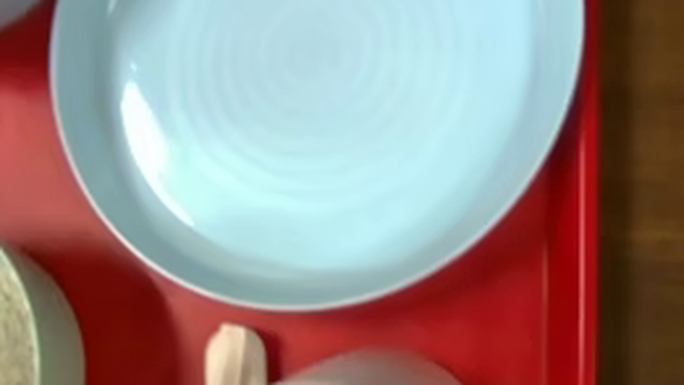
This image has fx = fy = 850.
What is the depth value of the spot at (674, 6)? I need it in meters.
0.284m.
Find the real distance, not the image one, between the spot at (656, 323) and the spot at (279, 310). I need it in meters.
0.128m.
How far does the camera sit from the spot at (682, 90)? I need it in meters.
0.278m.
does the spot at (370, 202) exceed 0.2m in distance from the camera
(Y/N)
Y.
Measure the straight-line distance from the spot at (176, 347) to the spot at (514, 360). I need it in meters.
0.121m.
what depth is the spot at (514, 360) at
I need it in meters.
0.273m.
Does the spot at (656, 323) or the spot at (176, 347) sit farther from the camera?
The spot at (176, 347).
